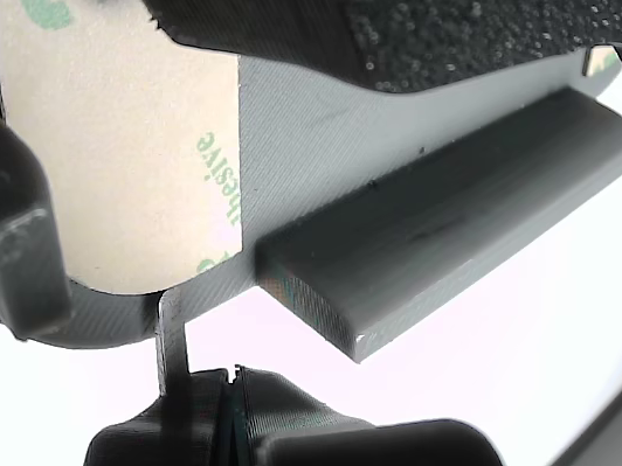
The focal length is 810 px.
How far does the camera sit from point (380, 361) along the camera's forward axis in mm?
283

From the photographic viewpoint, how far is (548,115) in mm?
152

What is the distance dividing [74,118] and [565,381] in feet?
1.533

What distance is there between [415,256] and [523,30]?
5.9cm

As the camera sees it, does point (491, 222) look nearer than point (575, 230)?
Yes

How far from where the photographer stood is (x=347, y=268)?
0.113m

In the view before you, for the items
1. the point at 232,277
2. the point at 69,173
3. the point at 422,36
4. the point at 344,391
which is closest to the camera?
the point at 422,36

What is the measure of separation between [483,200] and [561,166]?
22 millimetres

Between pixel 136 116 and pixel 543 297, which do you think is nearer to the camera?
pixel 136 116

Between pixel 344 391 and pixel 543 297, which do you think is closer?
pixel 344 391

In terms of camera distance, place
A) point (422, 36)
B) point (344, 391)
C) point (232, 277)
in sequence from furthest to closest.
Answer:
point (344, 391), point (232, 277), point (422, 36)

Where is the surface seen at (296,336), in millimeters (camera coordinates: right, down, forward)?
(-4, 30, 236)

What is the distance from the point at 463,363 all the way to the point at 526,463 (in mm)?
240

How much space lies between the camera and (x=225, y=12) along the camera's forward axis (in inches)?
2.48

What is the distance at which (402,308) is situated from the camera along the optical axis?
0.364 feet

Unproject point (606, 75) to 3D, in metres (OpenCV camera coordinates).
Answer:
(0.070, -0.038, 0.176)

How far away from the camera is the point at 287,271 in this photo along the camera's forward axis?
0.368 ft

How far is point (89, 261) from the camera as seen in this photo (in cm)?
9.3

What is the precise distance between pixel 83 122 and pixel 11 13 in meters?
0.017

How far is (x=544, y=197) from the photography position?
0.437 ft

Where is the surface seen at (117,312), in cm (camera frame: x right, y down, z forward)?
(-2.5, 1.0, 10.1)

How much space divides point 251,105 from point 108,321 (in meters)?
0.033

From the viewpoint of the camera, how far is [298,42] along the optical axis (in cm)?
6.2
